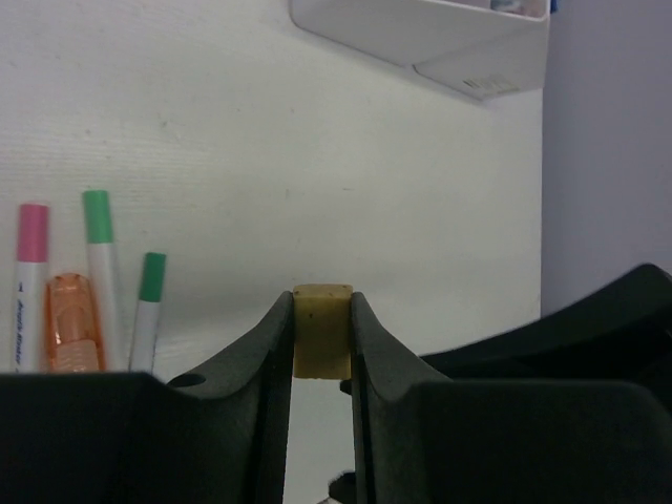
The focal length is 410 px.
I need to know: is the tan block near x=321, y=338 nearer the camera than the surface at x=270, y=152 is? yes
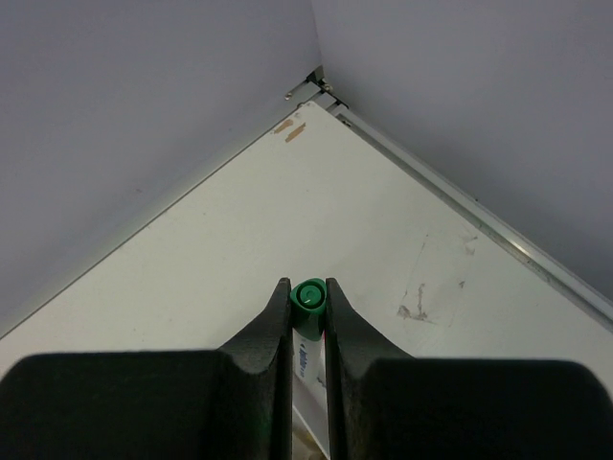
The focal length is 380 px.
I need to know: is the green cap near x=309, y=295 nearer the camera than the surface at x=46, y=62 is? yes
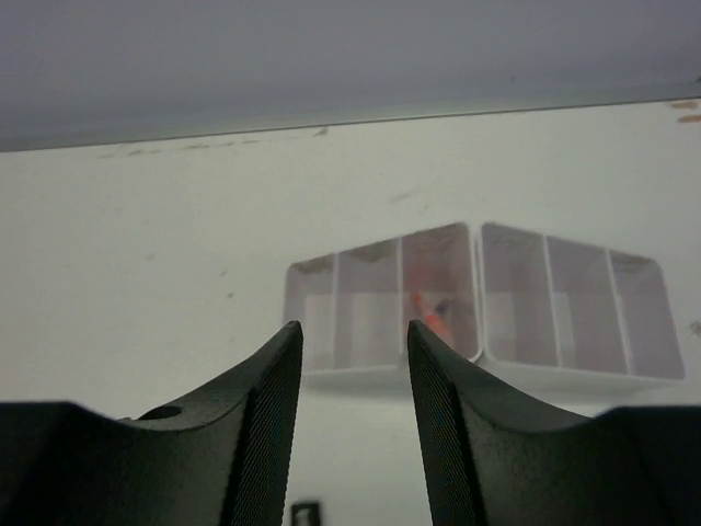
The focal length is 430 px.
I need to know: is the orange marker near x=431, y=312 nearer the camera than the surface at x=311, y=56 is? yes
